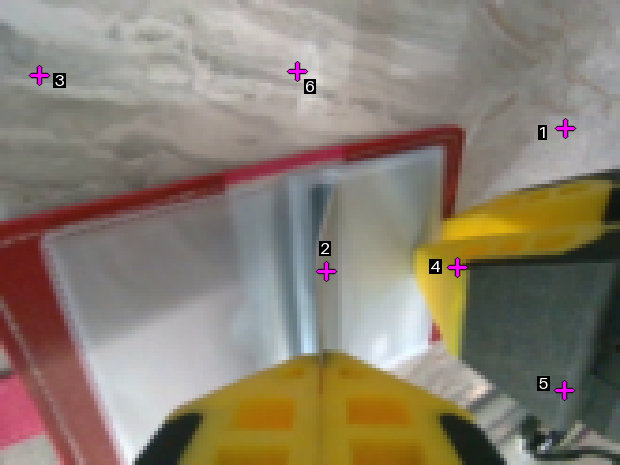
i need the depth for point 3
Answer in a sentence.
The depth is 0.079 meters.

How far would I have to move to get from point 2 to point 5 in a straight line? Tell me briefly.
Just about 0.076 meters.

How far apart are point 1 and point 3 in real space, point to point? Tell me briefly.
Straight line: 0.226 meters.

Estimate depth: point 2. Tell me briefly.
About 0.127 meters from the camera.

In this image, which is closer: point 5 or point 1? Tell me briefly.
Point 5.

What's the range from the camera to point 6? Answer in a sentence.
It's about 0.110 meters away.

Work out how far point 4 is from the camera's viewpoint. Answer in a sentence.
I'd estimate 0.117 meters.

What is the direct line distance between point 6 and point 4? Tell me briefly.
Just about 0.076 meters.

